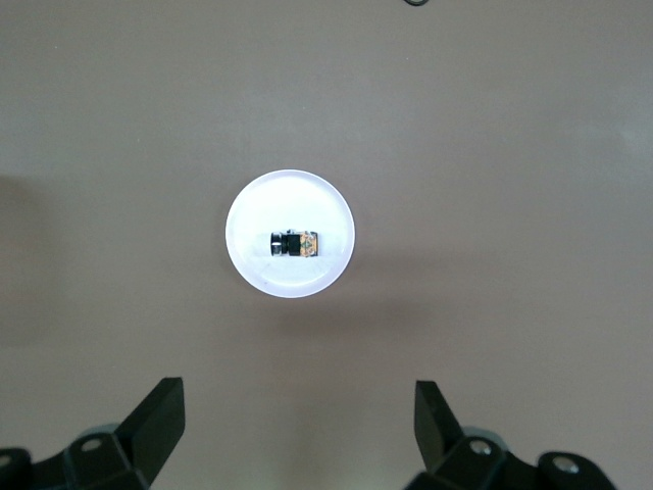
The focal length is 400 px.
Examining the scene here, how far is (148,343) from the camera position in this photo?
23.78 inches

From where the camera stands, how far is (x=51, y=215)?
575 millimetres

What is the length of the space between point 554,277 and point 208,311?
53.0cm

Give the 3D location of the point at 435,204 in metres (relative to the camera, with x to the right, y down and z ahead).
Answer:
(0.156, -0.062, 0.582)

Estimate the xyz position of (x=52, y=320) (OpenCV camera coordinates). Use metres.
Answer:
(-0.422, 0.112, 0.597)

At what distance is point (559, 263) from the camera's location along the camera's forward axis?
0.597 m

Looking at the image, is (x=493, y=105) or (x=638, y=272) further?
(x=638, y=272)

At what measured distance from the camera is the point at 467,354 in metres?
0.614

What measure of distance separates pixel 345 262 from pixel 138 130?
13.87 inches

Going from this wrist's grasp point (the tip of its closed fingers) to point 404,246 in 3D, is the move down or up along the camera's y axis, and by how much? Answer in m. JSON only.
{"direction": "up", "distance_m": 0.060}

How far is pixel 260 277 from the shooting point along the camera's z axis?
58.8 centimetres

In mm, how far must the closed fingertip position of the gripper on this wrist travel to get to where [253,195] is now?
441

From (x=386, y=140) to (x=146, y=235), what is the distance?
0.378 m

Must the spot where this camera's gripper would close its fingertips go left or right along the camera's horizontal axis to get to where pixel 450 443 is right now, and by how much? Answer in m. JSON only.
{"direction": "right", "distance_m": 0.046}

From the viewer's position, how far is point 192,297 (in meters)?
0.596

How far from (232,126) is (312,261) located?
227 millimetres

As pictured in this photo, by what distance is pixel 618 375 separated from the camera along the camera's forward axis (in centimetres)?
62.1

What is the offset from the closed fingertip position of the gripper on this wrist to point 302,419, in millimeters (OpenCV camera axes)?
(-31, 214, 460)

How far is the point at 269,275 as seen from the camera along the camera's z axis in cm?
59.0

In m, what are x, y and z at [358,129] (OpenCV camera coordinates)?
(0.042, -0.168, 0.565)

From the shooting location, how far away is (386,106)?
1.842 feet

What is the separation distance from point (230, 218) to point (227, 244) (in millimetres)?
44

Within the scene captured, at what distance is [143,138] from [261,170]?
17.5 cm

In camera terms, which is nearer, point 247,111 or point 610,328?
point 247,111

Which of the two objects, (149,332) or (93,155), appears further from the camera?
(149,332)
